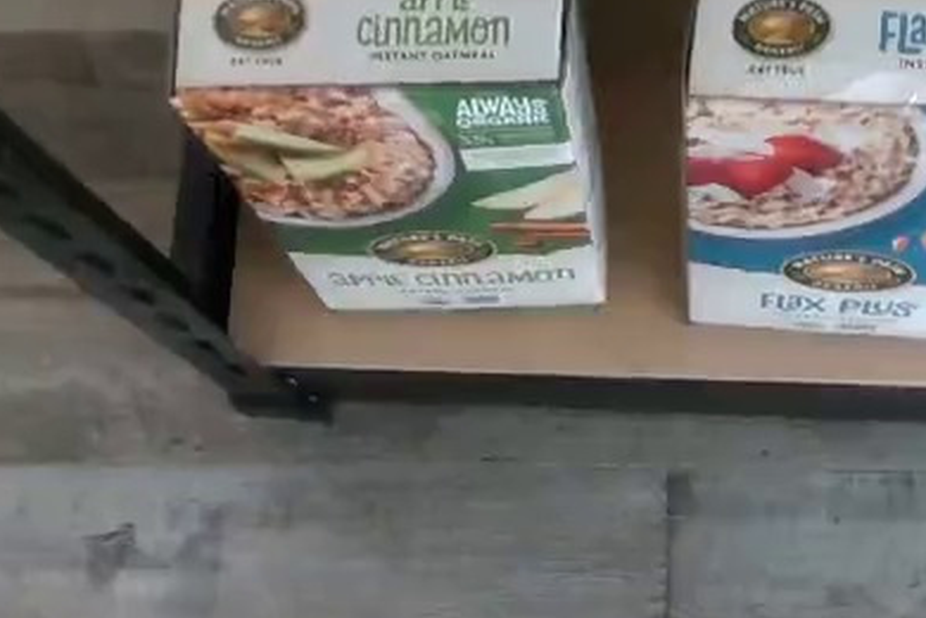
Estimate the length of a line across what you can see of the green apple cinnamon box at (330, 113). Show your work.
Actual span ≈ 12.9 cm
Edges: (184, 117), (587, 107)
Span in pixels = √((587 - 184)² + (117 - 107)²) = 403 px
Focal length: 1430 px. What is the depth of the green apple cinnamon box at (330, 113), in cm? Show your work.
Depth = focal length · actual span / span in pixels = 1430 · 12.9 / 403 = 45.8 cm
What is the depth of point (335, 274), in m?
0.587
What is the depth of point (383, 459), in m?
0.711
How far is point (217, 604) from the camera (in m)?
0.706
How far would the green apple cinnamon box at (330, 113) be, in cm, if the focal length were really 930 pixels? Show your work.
Depth = focal length · actual span / span in pixels = 930 · 12.9 / 403 = 29.8 cm
